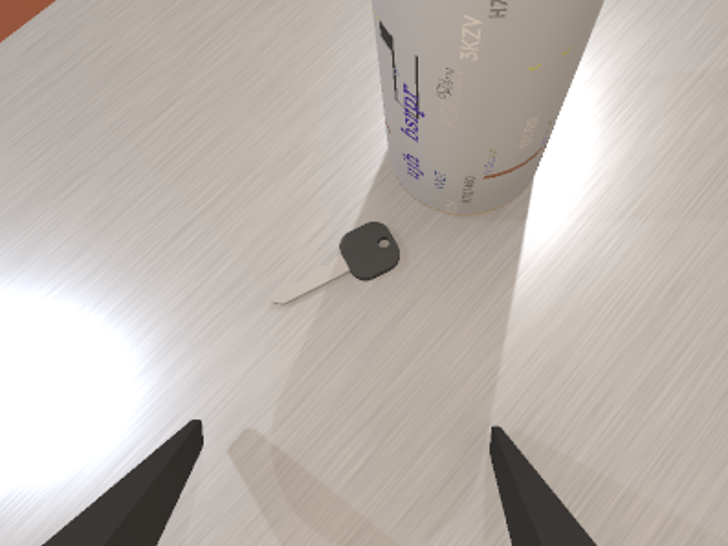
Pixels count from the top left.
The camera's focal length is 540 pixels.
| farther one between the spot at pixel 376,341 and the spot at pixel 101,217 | spot at pixel 101,217 |
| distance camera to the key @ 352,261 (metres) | 0.179 |
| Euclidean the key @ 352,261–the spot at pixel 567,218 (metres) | 0.074 |
